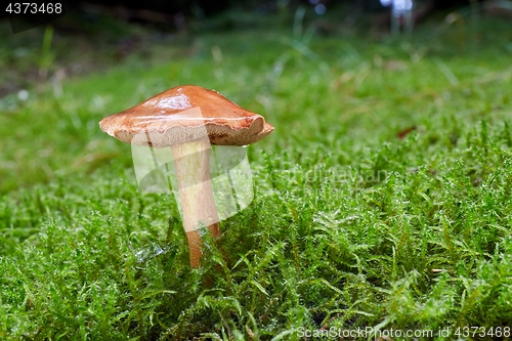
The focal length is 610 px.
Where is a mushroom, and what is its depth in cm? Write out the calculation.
Location: (189, 144)
Edge pixels: (171, 89), (218, 235)
Apparent size = √((218 − 171)² + (235 − 89)²) = 153 px
Physical size ≈ 5.8 cm
Depth = focal length × physical size / apparent size = 610 × 5.8 / 153 = 23.1 cm
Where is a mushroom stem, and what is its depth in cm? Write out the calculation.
Location: (196, 193)
Edge pixels: (192, 141), (198, 266)
Apparent size = √((198 − 192)² + (266 − 141)²) = 125 px
Physical size ≈ 5.2 cm
Depth = focal length × physical size / apparent size = 610 × 5.2 / 125 = 25.4 cm
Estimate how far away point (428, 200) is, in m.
0.260
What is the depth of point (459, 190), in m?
0.269
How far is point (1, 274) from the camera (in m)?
0.252
